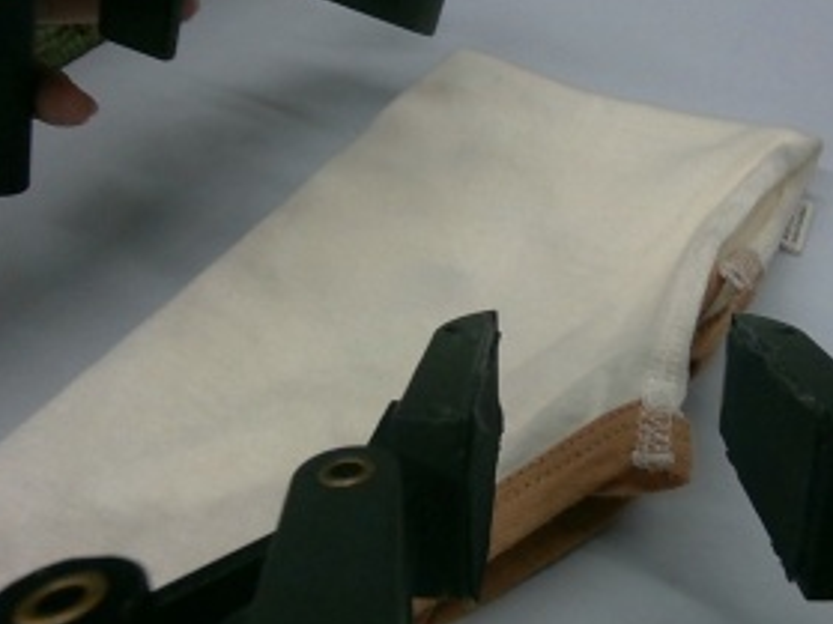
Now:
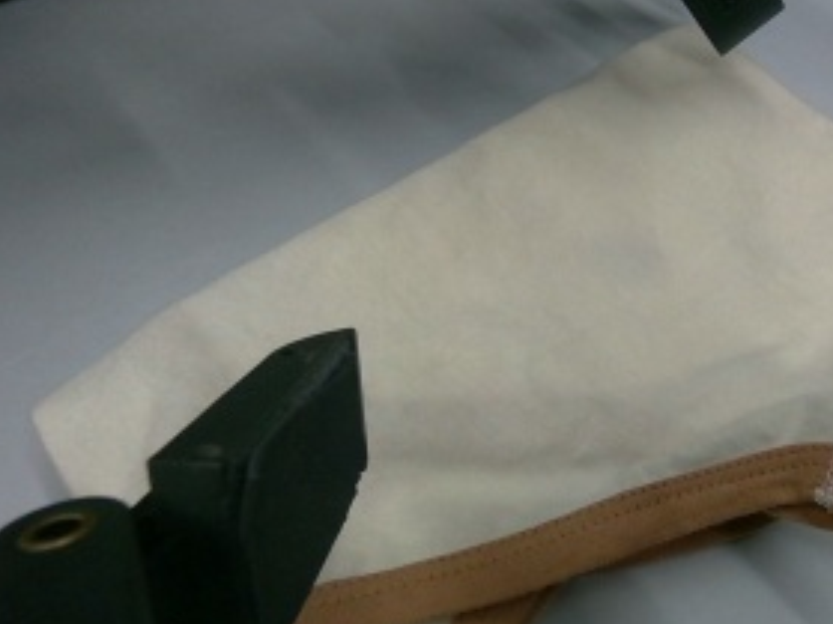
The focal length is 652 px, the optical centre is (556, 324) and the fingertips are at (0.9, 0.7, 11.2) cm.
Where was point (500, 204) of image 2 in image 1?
[291, 277]
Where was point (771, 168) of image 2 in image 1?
[557, 159]
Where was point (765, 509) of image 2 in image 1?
[592, 492]
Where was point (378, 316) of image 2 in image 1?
[174, 426]
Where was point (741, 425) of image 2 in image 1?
[547, 414]
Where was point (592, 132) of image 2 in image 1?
[373, 184]
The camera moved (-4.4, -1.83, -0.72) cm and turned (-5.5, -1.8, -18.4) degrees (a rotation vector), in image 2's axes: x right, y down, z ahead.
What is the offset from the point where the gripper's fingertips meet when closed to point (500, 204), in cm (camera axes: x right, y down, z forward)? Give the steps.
Same point in image 1: (291, 277)
Lens distortion: small
With the camera's turn undone = (291, 277) rotated by (5.5, 1.8, 18.4) degrees = (348, 136)
Disparity in x = 348 - 500 = -152 px
Pixels from centre = 348 - 556 = -208 px
Depth = (focal length * move right - pixels from centre * move ahead) / disparity = (652 * (-4.4) - (-208) * (-0.72)) / (-152) = (-2868.8 - 149.76) / (-152) = -3018.56 / (-152) = 19.9 cm
Right of the camera = (x - centre x) * depth / focal length = (500 - 556) * 19.9 / 652 = -1.7 cm
Down from the camera = (y - centre y) * depth / focal length = (204 - 324) * 19.9 / 652 = -3.7 cm
From the fingertips = (right, down, depth) - fingertips = (-1.7, -3.7, 19.9) - (0.9, 0.7, 11.2) = (-2.6, -4.4, 8.7) cm
Between the fingers? no
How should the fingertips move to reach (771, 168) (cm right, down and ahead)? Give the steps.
Same point in image 1: (557, 159)
Lens distortion: small
With the camera's turn undone = (557, 159) rotated by (5.5, 1.8, 18.4) degrees = (641, 104)
Disparity in x = 641 - 771 = -130 px
Pixels from centre = 641 - 556 = 85 px
Depth = (focal length * move right - pixels from centre * move ahead) / disparity = (652 * (-4.4) - 85 * (-0.72)) / (-130) = (-2868.8 - (-61.2)) / (-130) = -2807.6 / (-130) = 21.6 cm
Right of the camera = (x - centre x) * depth / focal length = (771 - 556) * 21.6 / 652 = 7.1 cm
Down from the camera = (y - centre y) * depth / focal length = (168 - 324) * 21.6 / 652 = -5.2 cm
From the fingertips = (right, down, depth) - fingertips = (7.1, -5.2, 21.6) - (0.9, 0.7, 11.2) = (6.2, -5.9, 10.4) cm
Between the fingers? no
